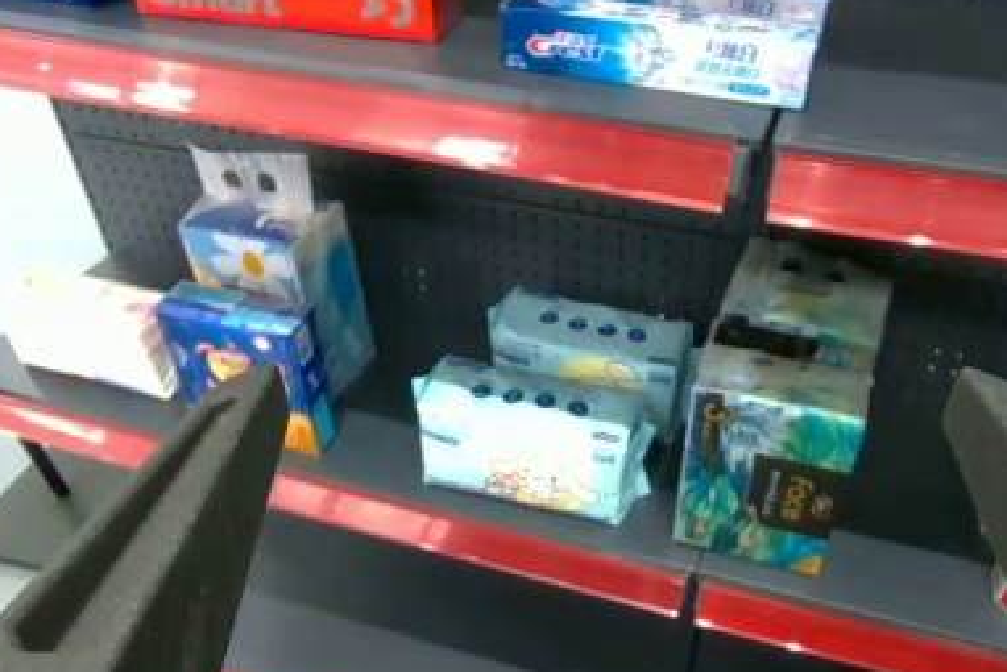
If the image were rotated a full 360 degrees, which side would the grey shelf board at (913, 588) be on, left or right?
right
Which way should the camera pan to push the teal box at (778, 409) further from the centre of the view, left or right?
left
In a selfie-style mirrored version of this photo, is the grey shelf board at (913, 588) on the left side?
yes
